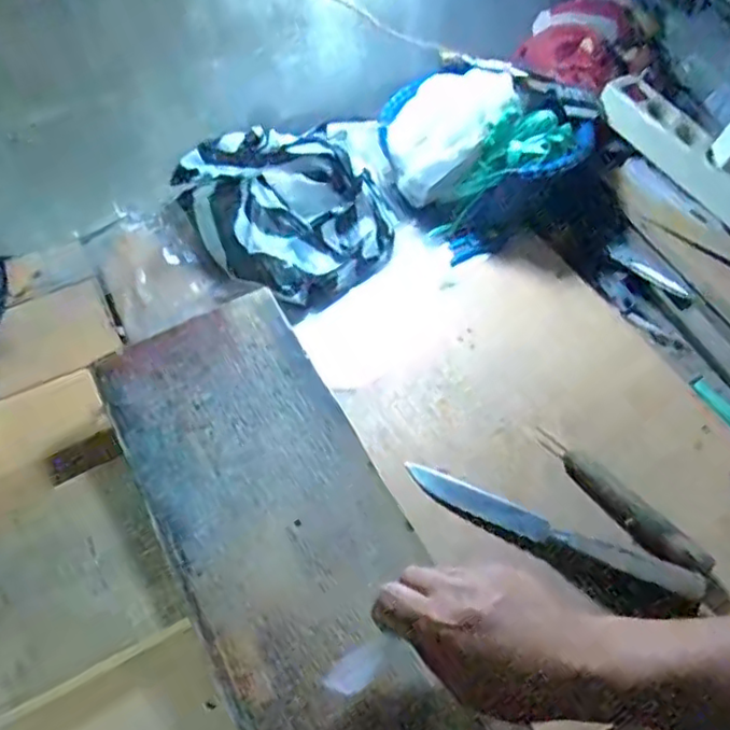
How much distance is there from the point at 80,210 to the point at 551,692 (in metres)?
0.670

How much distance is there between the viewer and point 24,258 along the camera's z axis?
2.477 feet

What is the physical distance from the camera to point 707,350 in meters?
0.701

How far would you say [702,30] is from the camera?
0.763 metres

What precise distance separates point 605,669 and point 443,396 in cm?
31.7

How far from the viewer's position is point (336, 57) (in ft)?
2.466

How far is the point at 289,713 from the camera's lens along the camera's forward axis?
0.470 meters

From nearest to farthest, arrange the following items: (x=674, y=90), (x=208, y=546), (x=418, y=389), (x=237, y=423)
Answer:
1. (x=208, y=546)
2. (x=237, y=423)
3. (x=418, y=389)
4. (x=674, y=90)

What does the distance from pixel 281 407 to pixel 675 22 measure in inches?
25.23

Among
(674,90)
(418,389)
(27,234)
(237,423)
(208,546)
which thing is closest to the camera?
(208,546)

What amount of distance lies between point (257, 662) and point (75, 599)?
15.9 centimetres

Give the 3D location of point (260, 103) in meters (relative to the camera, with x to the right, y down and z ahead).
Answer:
(-0.120, -0.298, 0.784)

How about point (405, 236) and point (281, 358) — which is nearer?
point (281, 358)

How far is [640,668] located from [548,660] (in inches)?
1.92

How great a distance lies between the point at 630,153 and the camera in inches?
30.78

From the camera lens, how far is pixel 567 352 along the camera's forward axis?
0.689 meters

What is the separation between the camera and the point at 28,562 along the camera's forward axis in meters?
0.553

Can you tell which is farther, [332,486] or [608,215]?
[608,215]

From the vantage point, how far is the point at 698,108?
825 millimetres

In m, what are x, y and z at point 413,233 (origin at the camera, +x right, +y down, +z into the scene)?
(0.056, -0.150, 0.779)

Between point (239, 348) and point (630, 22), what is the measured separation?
63.6cm

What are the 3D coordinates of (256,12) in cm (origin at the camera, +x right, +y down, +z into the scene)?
(-10.6, -34.5, 67.1)

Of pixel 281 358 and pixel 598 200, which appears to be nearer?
pixel 281 358
